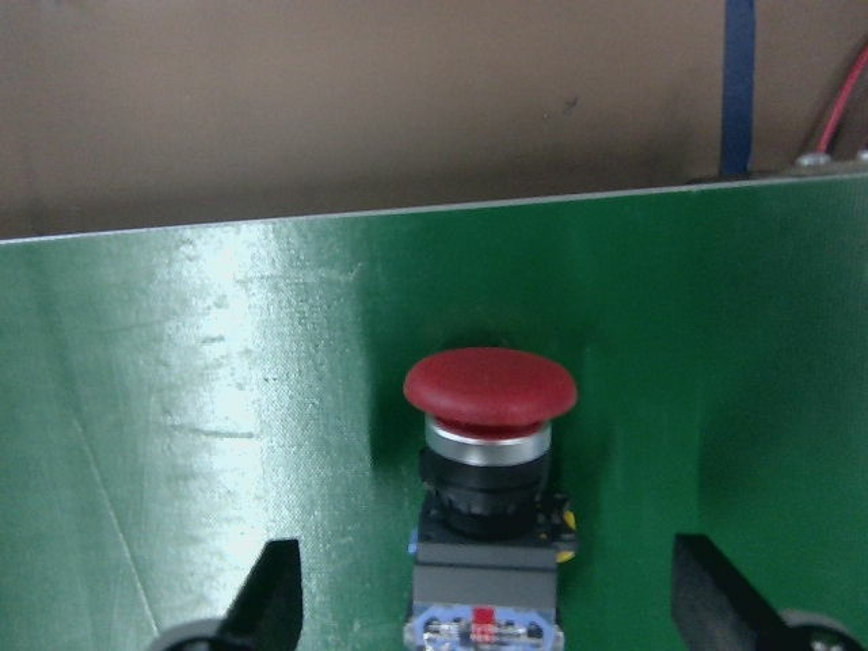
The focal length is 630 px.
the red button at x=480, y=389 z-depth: 147 millimetres.
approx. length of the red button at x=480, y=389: 42 millimetres.
